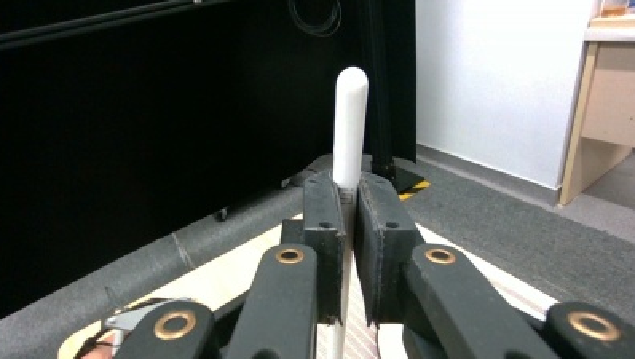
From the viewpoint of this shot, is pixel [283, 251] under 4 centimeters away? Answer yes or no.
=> no
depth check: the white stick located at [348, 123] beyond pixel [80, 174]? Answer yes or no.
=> no
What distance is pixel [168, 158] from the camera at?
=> approximately 140.1 centimeters
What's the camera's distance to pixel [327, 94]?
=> approximately 169.3 centimeters
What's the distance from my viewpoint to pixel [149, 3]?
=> approximately 111.5 centimeters
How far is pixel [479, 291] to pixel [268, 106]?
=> approximately 155.2 centimeters
